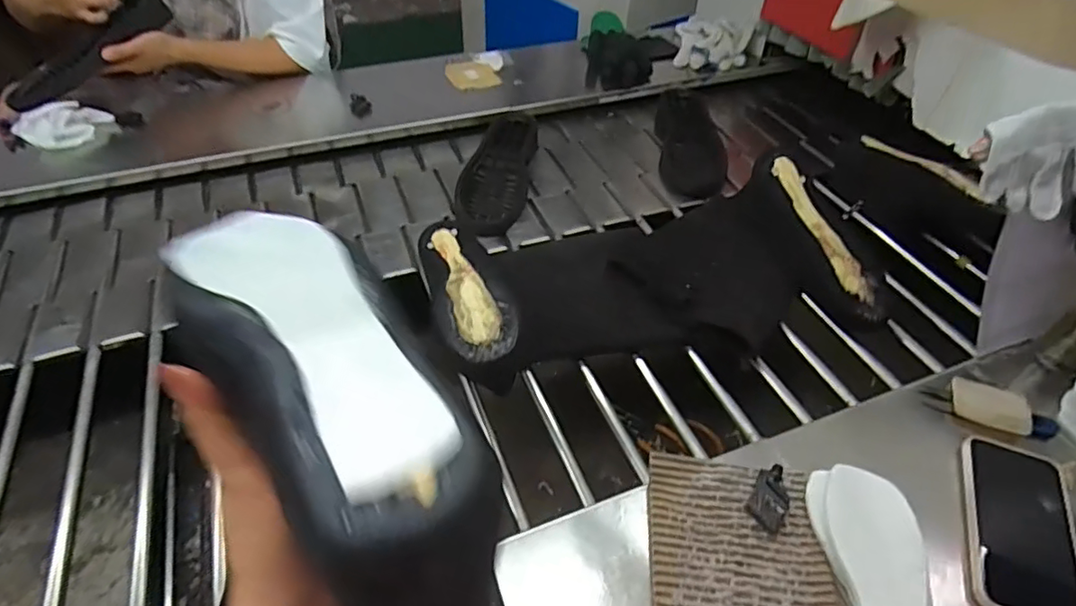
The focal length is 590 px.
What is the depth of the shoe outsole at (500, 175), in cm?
92.0
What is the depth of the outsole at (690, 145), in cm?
98.6
